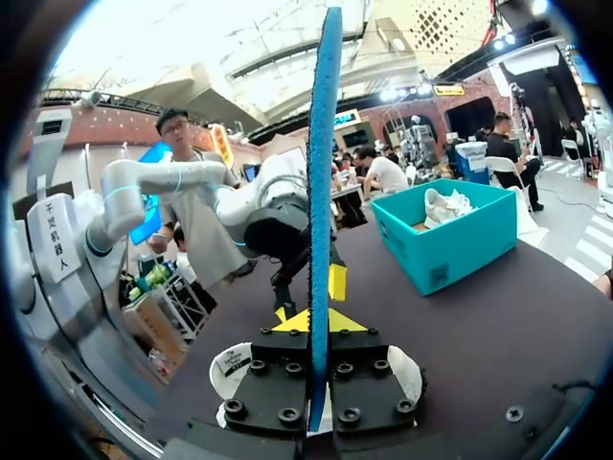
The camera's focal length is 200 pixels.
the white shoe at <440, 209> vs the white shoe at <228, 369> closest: The white shoe at <228, 369>.
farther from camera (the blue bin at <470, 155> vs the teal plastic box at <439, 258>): The blue bin.
